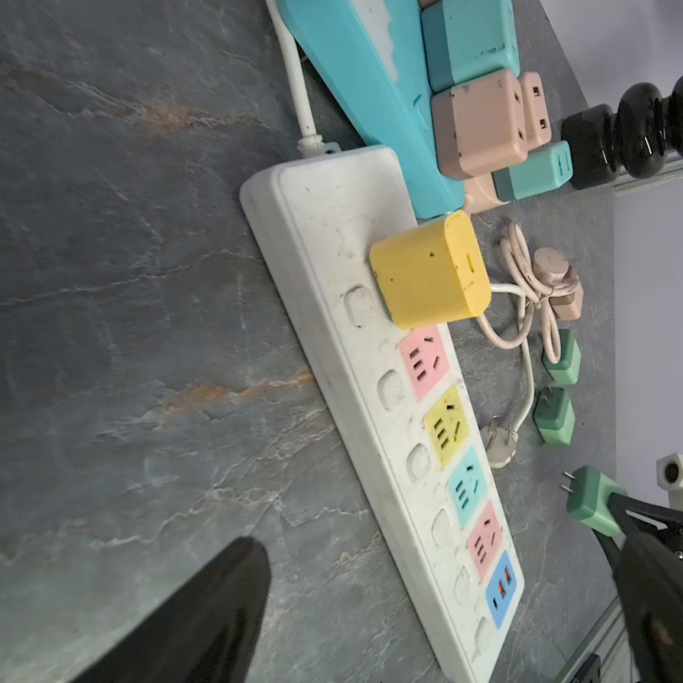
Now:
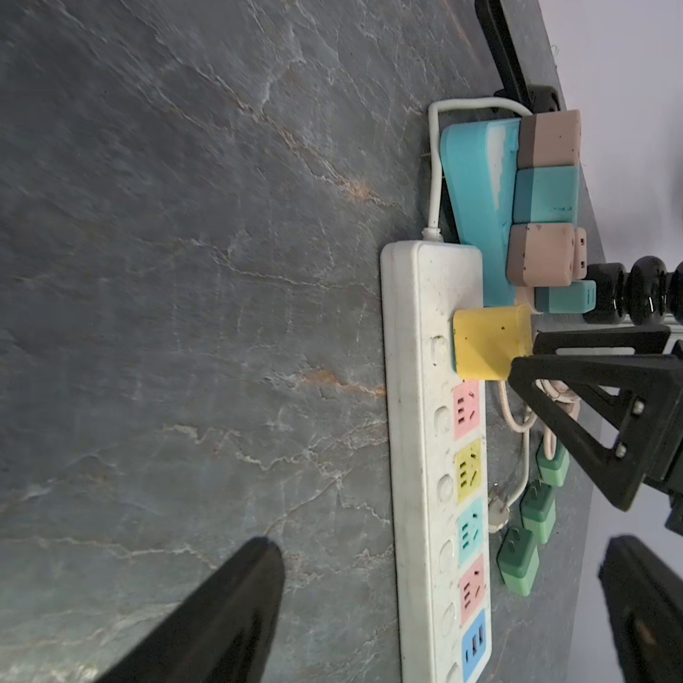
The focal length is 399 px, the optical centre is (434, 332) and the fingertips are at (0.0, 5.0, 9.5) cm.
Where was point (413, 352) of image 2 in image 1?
[321, 321]
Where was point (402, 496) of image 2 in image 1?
[370, 484]
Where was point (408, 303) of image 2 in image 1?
[292, 259]
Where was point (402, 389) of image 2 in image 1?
[326, 368]
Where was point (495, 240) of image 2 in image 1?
[408, 126]
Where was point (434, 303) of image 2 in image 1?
[333, 246]
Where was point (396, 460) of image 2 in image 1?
[351, 447]
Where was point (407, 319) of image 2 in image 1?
[299, 280]
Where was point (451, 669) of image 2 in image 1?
[479, 626]
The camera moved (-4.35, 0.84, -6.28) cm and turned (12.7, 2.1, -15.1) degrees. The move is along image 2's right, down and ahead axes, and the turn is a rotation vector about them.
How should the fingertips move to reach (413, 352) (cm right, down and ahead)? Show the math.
In image 1: (321, 321)
Lens distortion: small
Corrected for the turn = (321, 321) rotated by (-12.7, -2.1, 15.1) degrees = (299, 378)
Disparity in x = 299 - 413 = -114 px
Pixels from centre = 299 - 434 = -135 px
Depth = (focal length * move right - pixels from centre * move ahead) / disparity = (399 * (-4.35) - (-135) * (-6.28)) / (-114) = (-1735.65 - 847.8) / (-114) = -2583.45 / (-114) = 22.7 cm
Right of the camera = (x - centre x) * depth / focal length = (413 - 434) * 22.7 / 399 = -1.2 cm
Down from the camera = (y - centre y) * depth / focal length = (352 - 332) * 22.7 / 399 = 1.1 cm
From the fingertips = (right, down, depth) - fingertips = (-1.2, 1.1, 22.7) - (0.0, 5.0, 9.5) = (-1.2, -3.9, 13.2) cm
Is that point where the fingertips would close? no
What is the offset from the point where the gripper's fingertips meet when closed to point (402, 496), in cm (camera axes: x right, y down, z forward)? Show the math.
In image 1: (370, 484)
Lens distortion: small
Corrected for the turn = (370, 484) rotated by (-12.7, -2.1, 15.1) degrees = (292, 569)
Disparity in x = 292 - 402 = -110 px
Pixels from centre = 292 - 434 = -142 px
Depth = (focal length * move right - pixels from centre * move ahead) / disparity = (399 * (-4.35) - (-142) * (-6.28)) / (-110) = (-1735.65 - 891.76) / (-110) = -2627.41 / (-110) = 23.9 cm
Right of the camera ≈ -2.0 cm
Down from the camera ≈ 9.2 cm
From the fingertips = (right, down, depth) - fingertips = (-2.0, 9.2, 23.9) - (0.0, 5.0, 9.5) = (-2.0, 4.2, 14.4) cm
Is that point where the fingertips would close? no
